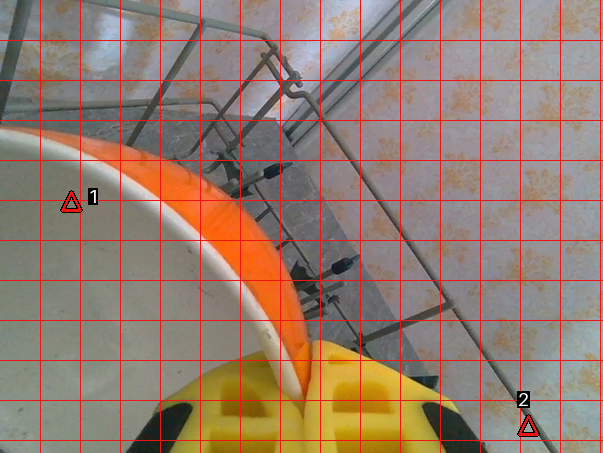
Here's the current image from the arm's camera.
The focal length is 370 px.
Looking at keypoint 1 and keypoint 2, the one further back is keypoint 2.
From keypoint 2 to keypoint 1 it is 58 centimeters.
